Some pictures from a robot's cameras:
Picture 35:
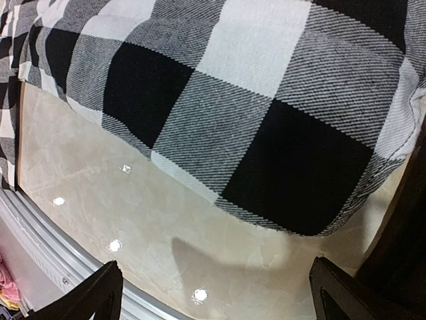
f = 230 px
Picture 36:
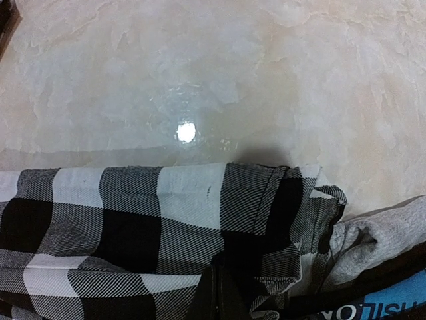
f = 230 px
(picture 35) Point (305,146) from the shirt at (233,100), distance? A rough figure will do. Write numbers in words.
three centimetres
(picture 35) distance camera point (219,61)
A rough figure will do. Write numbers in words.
eight centimetres
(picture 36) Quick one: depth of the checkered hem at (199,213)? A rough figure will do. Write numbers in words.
twelve centimetres
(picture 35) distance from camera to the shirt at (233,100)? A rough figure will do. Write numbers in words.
eight centimetres
